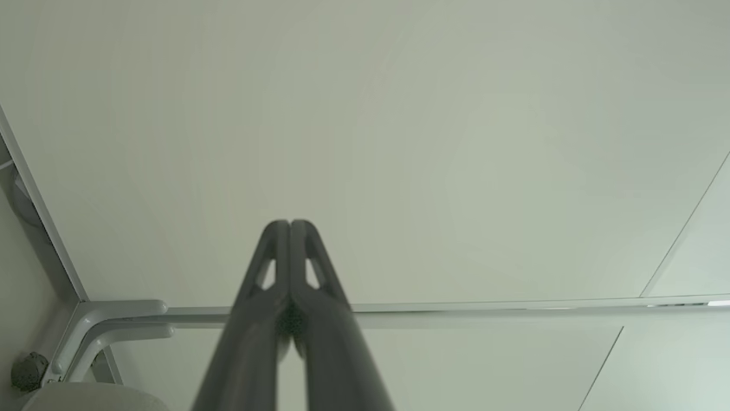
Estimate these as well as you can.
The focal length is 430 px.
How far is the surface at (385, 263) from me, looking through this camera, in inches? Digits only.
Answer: 34
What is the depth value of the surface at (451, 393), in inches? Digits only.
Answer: 43
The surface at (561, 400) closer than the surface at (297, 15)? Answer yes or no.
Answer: no
